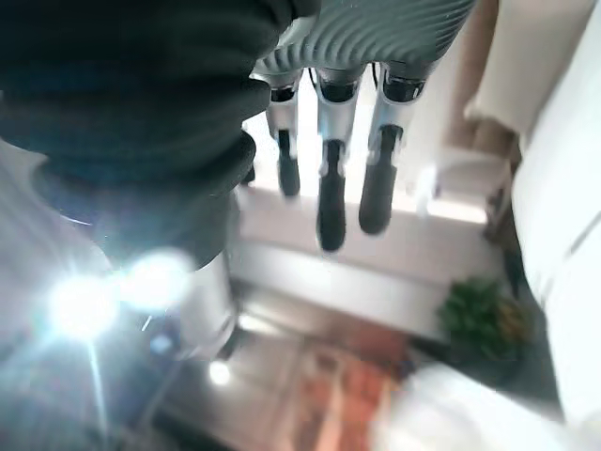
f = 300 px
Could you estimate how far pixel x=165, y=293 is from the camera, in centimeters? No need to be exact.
7 cm
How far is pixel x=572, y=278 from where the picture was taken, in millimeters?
856 mm
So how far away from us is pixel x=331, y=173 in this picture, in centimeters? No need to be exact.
15 cm
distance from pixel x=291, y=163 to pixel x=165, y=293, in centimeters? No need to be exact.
11 cm
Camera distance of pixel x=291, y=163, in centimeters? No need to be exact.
16 cm
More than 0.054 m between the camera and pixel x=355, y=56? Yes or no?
yes
